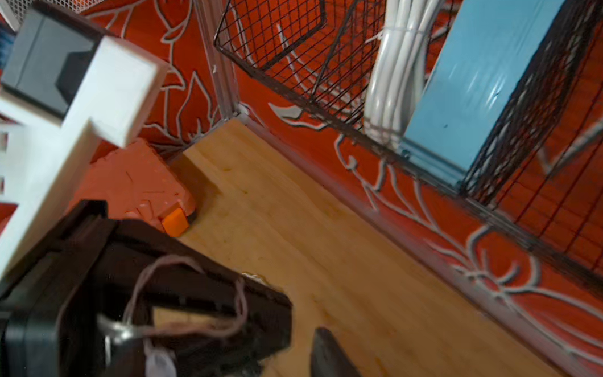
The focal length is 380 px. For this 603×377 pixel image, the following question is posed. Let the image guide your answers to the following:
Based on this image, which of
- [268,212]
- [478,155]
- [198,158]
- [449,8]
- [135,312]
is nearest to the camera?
[135,312]

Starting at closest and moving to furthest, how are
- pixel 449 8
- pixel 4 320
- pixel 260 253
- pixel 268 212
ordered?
1. pixel 4 320
2. pixel 449 8
3. pixel 260 253
4. pixel 268 212

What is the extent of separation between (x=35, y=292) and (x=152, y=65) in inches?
2.99

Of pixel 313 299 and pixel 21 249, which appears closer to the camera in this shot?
pixel 21 249

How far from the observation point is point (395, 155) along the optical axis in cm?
27.4

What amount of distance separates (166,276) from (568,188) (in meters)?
0.38

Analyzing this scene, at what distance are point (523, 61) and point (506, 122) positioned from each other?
1.24 inches

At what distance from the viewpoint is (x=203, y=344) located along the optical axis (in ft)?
0.50

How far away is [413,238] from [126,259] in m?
0.49

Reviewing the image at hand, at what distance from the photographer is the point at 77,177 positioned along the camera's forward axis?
0.417 feet

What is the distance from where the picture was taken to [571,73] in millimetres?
294

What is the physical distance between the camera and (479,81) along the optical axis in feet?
0.79

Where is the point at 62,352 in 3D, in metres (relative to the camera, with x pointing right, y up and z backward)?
(-0.070, -0.045, -0.107)

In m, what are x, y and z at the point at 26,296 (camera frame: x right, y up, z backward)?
(-0.085, -0.031, -0.109)

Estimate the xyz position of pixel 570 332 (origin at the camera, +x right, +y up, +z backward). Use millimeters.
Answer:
(276, -136, -491)

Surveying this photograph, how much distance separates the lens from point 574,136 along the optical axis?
35.6 cm

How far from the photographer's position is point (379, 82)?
26.8 cm

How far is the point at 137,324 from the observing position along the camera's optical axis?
0.452ft

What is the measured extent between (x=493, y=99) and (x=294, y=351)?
358 mm

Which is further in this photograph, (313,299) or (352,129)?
(313,299)

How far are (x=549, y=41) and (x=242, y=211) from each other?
18.19 inches

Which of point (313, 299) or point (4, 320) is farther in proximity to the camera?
point (313, 299)

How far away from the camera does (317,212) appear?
0.60 metres
